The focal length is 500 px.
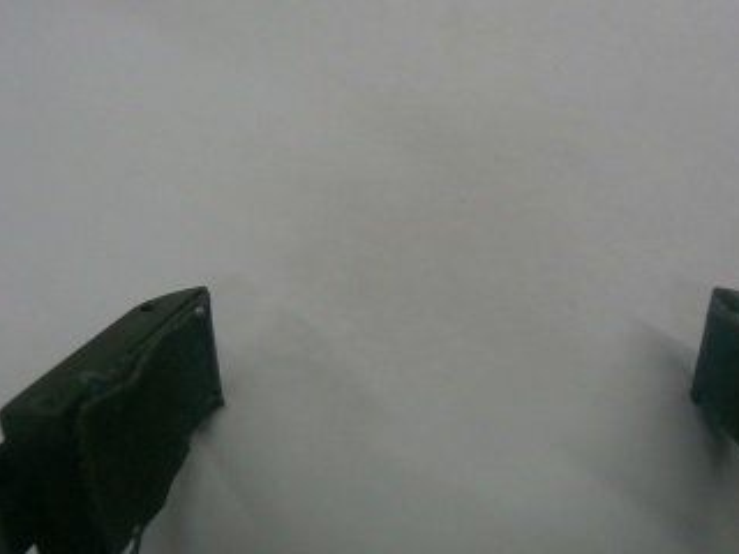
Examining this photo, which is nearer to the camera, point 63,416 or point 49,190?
point 63,416

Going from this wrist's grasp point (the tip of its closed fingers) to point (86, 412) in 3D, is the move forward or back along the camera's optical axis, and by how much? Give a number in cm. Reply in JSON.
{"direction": "back", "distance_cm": 5.1}

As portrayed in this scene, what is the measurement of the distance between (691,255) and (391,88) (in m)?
0.099

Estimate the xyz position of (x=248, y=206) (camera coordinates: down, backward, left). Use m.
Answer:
(-0.019, -0.141, 0.033)

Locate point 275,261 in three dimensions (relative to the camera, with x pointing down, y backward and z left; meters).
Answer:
(-0.004, -0.133, 0.024)

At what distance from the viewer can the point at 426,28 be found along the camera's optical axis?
16.6 centimetres

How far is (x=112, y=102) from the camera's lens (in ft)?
0.523

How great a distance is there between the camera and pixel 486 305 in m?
0.124

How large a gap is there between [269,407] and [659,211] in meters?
0.115

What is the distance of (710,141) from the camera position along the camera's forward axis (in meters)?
0.141

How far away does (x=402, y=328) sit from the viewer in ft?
0.405

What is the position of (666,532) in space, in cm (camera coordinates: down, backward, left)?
(5.5, -10.2, -6.3)

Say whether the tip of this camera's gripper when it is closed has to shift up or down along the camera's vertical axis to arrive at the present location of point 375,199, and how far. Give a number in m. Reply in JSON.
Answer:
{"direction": "up", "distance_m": 0.028}

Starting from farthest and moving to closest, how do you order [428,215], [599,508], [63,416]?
1. [428,215]
2. [599,508]
3. [63,416]

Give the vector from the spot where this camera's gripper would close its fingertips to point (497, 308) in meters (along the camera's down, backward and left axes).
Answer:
(0.001, -0.013, -0.014)

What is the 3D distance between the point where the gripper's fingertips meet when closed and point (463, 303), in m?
0.015

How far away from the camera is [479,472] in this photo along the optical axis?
0.361ft

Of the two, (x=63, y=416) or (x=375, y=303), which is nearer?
(x=63, y=416)

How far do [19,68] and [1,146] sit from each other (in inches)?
1.25

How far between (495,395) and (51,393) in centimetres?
8.7

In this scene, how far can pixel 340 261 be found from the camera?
0.132 meters

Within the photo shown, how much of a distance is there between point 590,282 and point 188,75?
13.6 cm

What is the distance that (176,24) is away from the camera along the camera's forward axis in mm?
172

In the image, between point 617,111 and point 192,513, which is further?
point 617,111

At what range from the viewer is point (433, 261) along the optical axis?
13.0cm

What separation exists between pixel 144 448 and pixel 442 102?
124mm

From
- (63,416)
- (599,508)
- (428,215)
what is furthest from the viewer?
(428,215)
